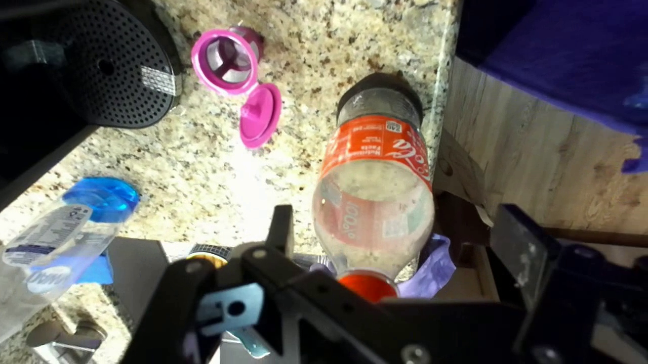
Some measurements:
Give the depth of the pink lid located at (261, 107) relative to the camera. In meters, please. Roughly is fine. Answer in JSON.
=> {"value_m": 0.28}
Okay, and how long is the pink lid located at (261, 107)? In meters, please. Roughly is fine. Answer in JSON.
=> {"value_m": 0.05}
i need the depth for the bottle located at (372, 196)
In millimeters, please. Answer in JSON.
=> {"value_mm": 200}
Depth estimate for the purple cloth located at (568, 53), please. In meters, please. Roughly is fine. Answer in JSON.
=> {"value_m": 0.26}
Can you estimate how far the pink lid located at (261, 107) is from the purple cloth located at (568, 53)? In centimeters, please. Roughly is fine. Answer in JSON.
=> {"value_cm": 22}
